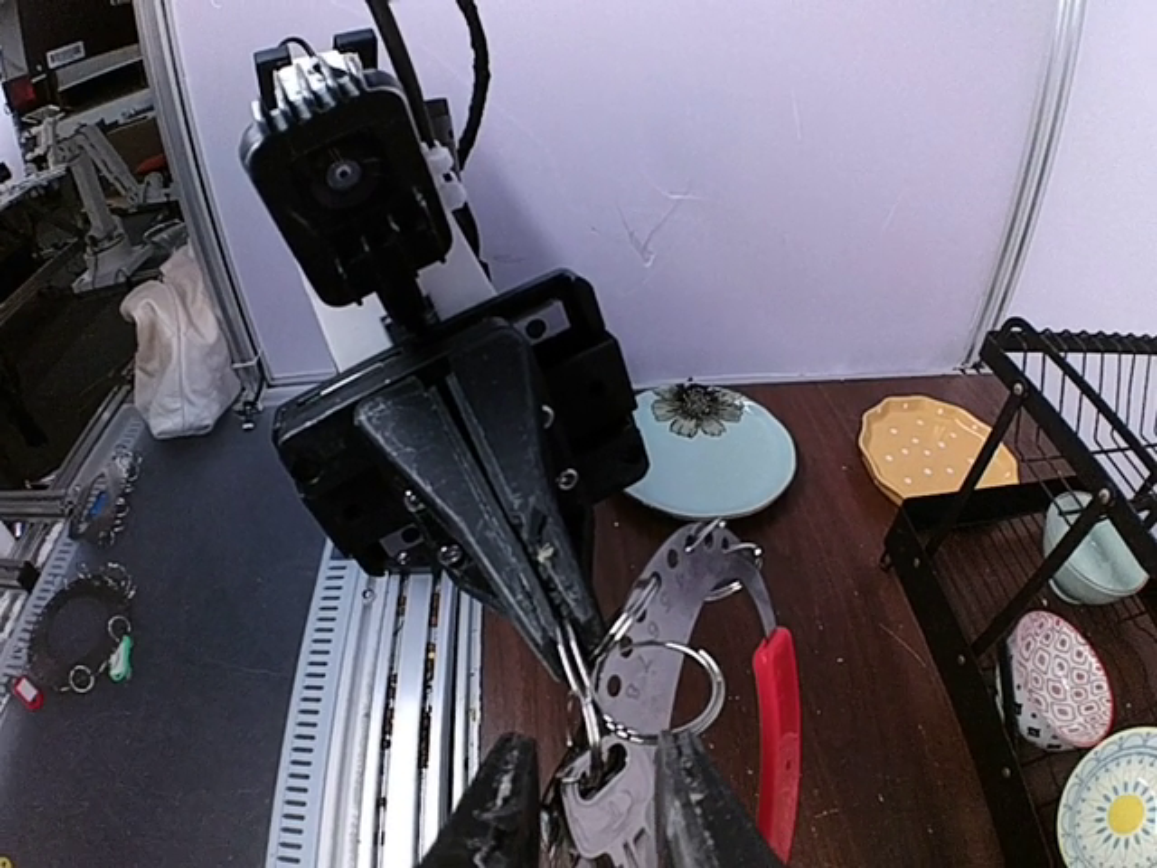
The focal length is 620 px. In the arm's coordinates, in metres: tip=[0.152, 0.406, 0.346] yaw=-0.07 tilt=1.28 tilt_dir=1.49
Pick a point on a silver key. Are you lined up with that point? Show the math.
Silver key: pixel (611, 818)
Where the gripper would land, going straight down: (597, 765)
Gap right in the picture ≈ 0.003 m
Gap up in the picture ≈ -0.008 m
Picture right, in the arm's axes = (cos(yaw), sin(yaw)) = (cos(-0.07), sin(-0.07)) = (0.998, -0.070)
Picture up, in the arm's axes = (-sin(yaw), cos(yaw)) = (0.070, 0.998)
Move = gap right * picture right + gap up * picture up = 0.003 * (0.998, -0.070) + (-0.008) * (0.070, 0.998) = (0.002, -0.008) m
Target = tip + move = (0.152, 0.406) + (0.002, -0.008) = (0.154, 0.398) m
Distance to move = sqrt(0.002^2 + (-0.008)^2) = 0.008 m
Lined up (within 0.02 m)? 0.008 < 0.02, so yes
